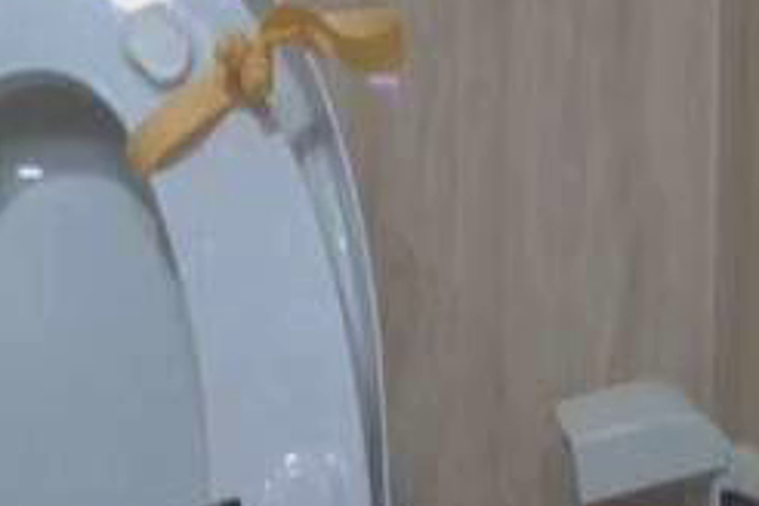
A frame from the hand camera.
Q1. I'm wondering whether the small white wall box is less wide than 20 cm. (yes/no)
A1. Yes.

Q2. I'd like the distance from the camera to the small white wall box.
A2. Maybe 72.2 cm.

